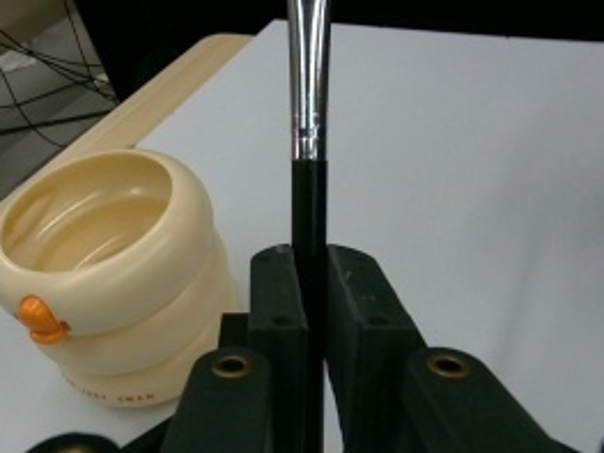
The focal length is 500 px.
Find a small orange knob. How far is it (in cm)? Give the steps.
Location: (42, 320)
Edge pixels: (21, 305), (60, 341)
Size in the image = sqrt((60 - 21)**2 + (341 - 305)**2) = 53 px
Real size ~ 2.0 cm
Depth = focal length * real size / size in the image = 500 * 2.0 / 53 = 18.9 cm
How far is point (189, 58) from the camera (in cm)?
58.3
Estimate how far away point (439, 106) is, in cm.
40.4
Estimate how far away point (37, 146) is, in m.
1.795
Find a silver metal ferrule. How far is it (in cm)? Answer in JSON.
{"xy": [306, 81], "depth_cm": 9.6}
